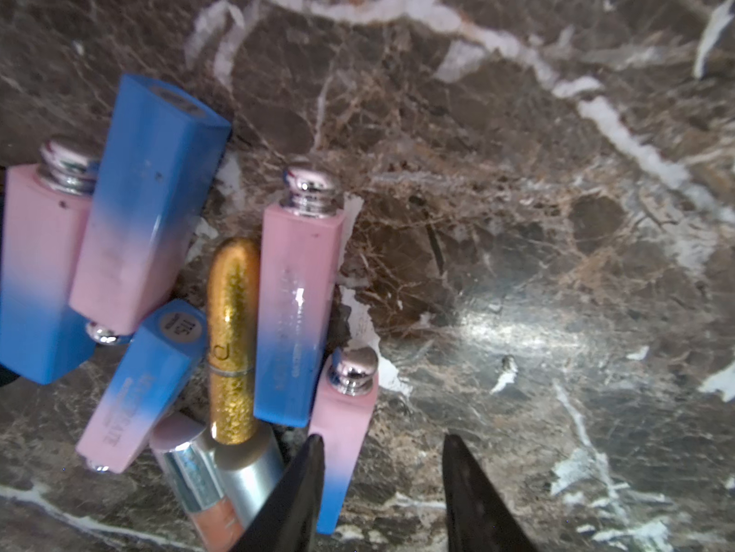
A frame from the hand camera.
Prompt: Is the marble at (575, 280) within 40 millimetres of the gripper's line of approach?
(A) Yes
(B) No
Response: B

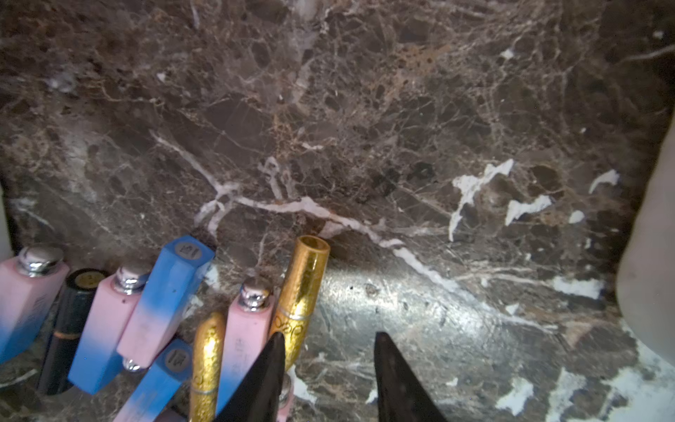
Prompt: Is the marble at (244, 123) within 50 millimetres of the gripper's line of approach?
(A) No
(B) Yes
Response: A

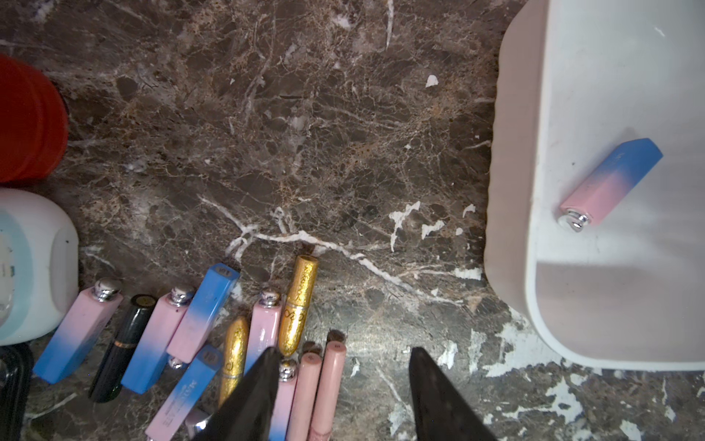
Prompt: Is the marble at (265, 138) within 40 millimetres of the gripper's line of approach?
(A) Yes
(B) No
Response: B

